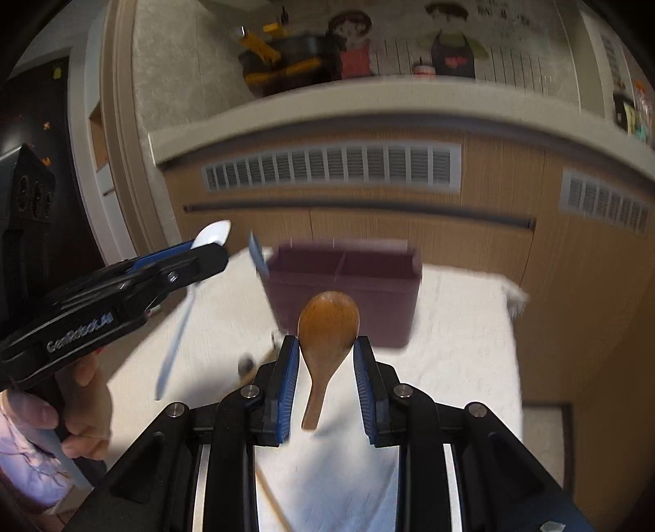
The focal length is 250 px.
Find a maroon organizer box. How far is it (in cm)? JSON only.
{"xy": [378, 274], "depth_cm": 32.2}
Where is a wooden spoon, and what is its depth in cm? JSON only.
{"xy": [328, 324], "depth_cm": 11.7}
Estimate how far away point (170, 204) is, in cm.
67.5
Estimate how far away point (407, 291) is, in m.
0.244
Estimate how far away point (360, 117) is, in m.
0.359
